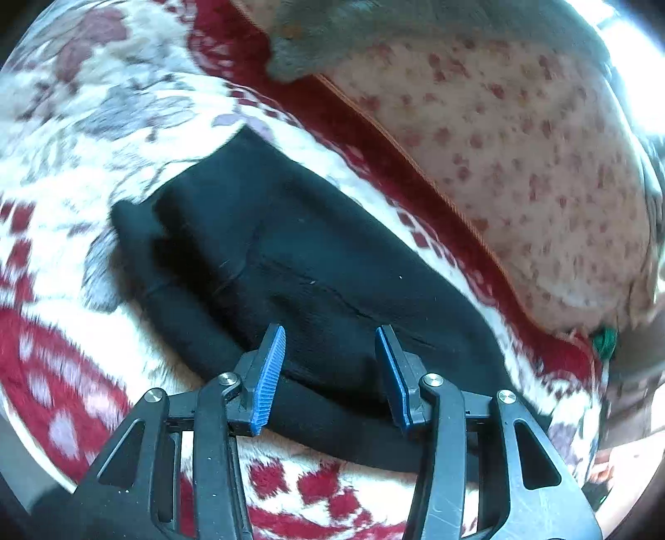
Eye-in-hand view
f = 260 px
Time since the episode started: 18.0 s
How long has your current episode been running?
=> 18.0 seconds
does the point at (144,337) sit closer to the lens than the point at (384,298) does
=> yes
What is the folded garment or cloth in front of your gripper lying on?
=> It is lying on a fluffy blanket with a floral pattern.
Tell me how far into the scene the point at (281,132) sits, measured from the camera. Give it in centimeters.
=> Somewhere near 24.4 cm.
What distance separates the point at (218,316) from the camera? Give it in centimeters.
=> Roughly 12.2 cm from the viewpoint.
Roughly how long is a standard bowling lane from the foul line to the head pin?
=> About 18 metres (60 feet)
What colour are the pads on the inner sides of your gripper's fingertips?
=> Blue
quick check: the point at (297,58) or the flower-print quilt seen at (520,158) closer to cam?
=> That's the point at (297,58).
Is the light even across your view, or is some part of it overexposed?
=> The top right corner is overexposed.
